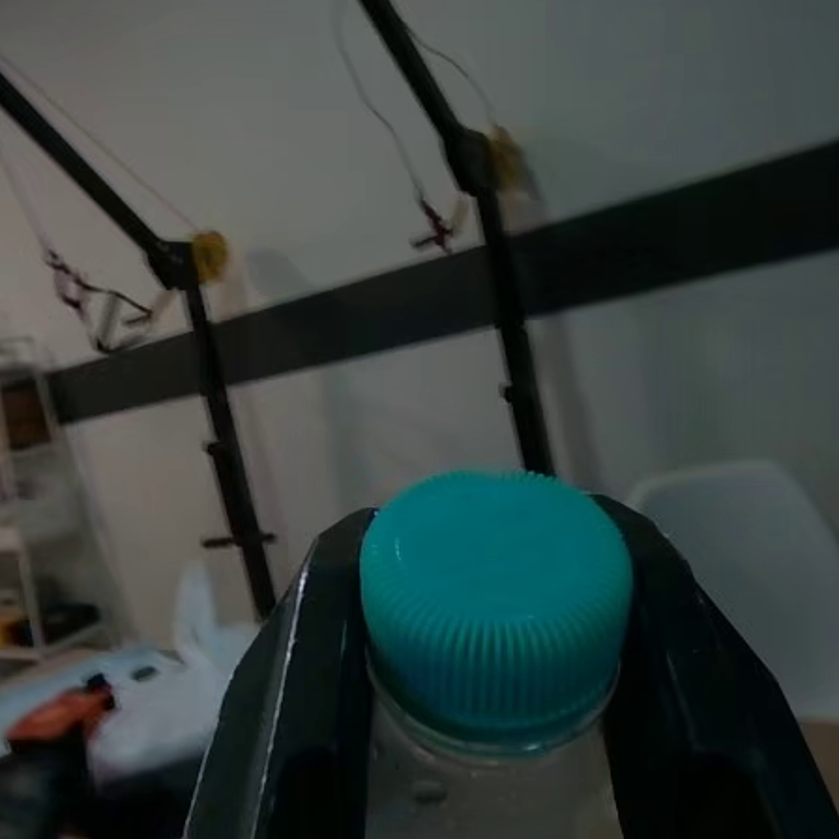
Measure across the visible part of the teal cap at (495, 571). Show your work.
True span ~ 2.6 cm
Edge pixels: (478, 741), (506, 473)
Span in pixels = sqrt((506 - 478)**2 + (741 - 473)**2) = 269 px
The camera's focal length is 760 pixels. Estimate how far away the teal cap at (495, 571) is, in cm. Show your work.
Depth = focal length * true span / span in pixels = 760 * 2.6 / 269 = 7.3 cm
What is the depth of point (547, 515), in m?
0.07
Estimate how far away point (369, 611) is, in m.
0.07
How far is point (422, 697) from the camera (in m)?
0.07
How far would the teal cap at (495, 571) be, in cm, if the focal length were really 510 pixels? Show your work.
Depth = focal length * true span / span in pixels = 510 * 2.6 / 269 = 4.9 cm
